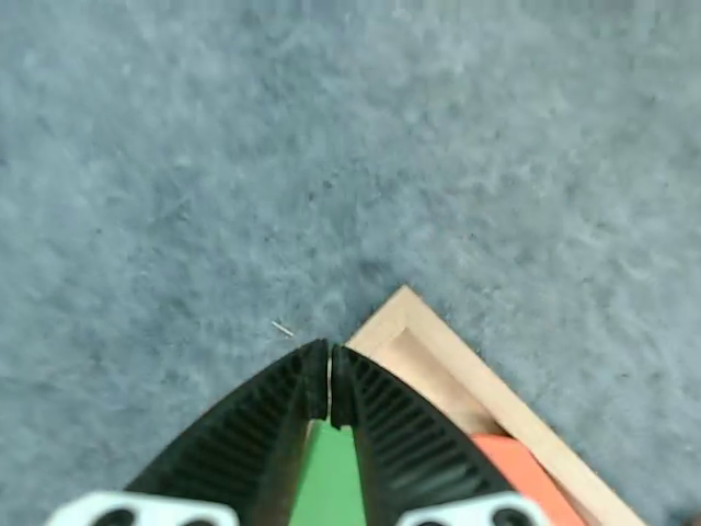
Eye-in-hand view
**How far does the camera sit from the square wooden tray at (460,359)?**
Around 15.3 cm.

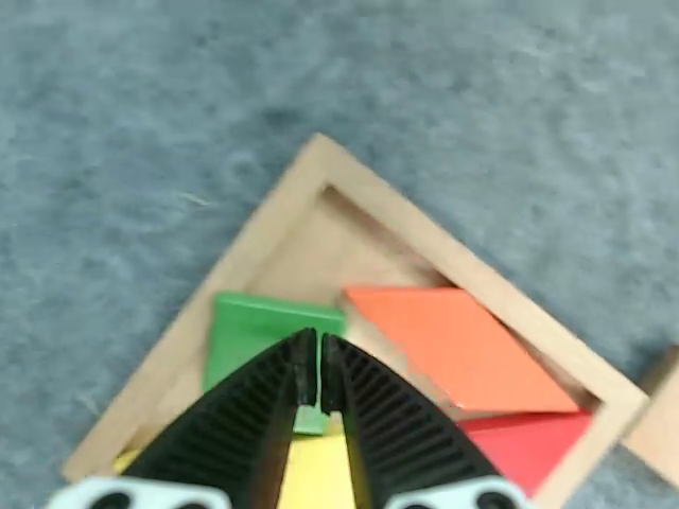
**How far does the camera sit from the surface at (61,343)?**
Around 13.9 cm.

